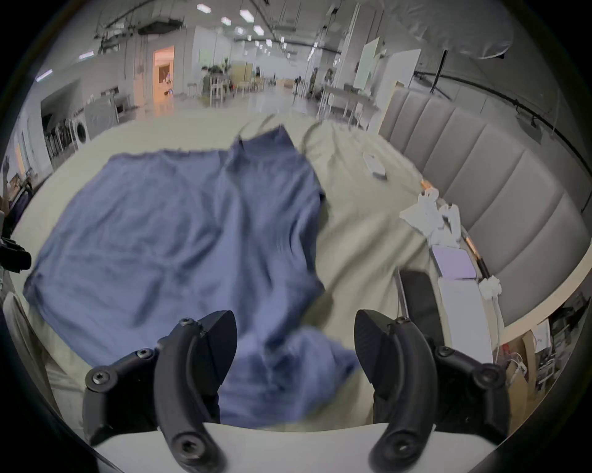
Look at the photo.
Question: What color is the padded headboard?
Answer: Grey

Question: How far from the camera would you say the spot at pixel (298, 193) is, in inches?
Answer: roughly 12.1 inches

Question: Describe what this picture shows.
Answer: A wide-angle view from above a black two-fingered gripper shows a wrinkled blue garment laid on a bed, with small items beside the headboard and a large bright room behind.

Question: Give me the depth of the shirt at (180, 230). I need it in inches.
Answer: roughly 8.8 inches

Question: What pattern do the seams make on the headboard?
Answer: Parallel lines dividing it into padded panels

